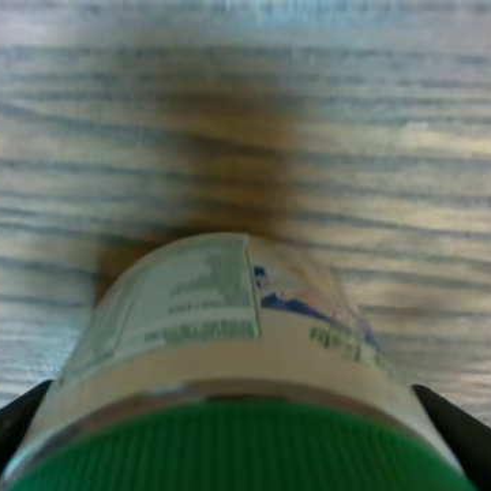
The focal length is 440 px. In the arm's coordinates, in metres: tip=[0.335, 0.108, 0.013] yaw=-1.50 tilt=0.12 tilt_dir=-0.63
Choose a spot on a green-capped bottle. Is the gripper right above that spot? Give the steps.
Green-capped bottle: pixel (214, 321)
Where the gripper would land: (232, 354)
Gap right in the image ≈ -0.005 m
Gap up in the image ≈ 0.028 m
Image right, in the arm's axes = (cos(yaw), sin(yaw)) = (cos(-1.50), sin(-1.50)) = (0.071, -0.997)
Image up, in the arm's axes = (-sin(yaw), cos(yaw)) = (0.997, 0.071)
Move = gap right × image right + gap up × image up = -0.005 × (0.071, -0.997) + 0.028 × (0.997, 0.071) = (0.028, 0.007) m
Goal = tip + move = (0.335, 0.108) + (0.028, 0.007) = (0.363, 0.115) m
Length of the move = √(0.028² + 0.007²) = 0.029 m
Lined up (within 0.02 m)? 0.029 ≥ 0.02, so no
